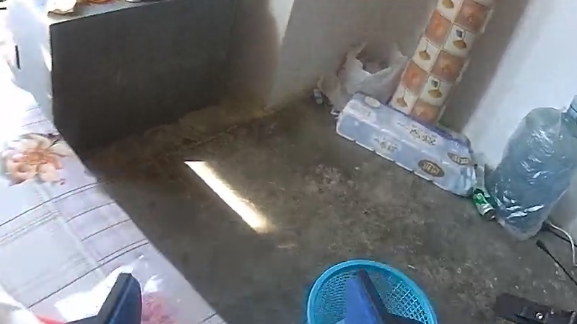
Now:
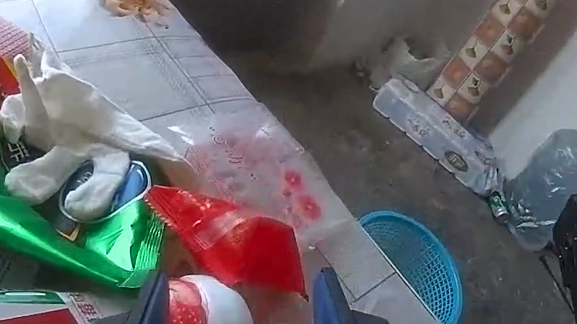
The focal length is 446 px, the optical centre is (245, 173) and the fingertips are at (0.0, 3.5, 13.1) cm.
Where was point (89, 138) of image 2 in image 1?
out of view
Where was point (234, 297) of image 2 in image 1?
out of view
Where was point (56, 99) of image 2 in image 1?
out of view
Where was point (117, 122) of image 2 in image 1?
[14, 323]
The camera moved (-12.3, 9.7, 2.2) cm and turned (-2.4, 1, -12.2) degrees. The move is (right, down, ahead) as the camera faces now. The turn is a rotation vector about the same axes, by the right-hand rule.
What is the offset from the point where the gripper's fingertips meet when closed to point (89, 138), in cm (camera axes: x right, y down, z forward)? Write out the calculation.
Same point in image 1: out of view, so can't triangulate
Estimated depth ≈ 27.2 cm
Right of the camera ≈ -9.9 cm
Down from the camera ≈ -2.3 cm
Offset = (right, down, depth) − fingertips = (-9.9, -2.3, 27.2) − (0.0, 3.5, 13.1) = (-9.9, -5.8, 14.1) cm
Between the fingers? no
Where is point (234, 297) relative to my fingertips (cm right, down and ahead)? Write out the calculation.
Same point in image 1: out of view, so can't triangulate
Estimated depth ≈ 19.5 cm
Right of the camera ≈ -0.5 cm
Down from the camera ≈ 5.6 cm
Offset = (right, down, depth) − fingertips = (-0.5, 5.6, 19.5) − (0.0, 3.5, 13.1) = (-0.5, 2.1, 6.4) cm
Between the fingers? no
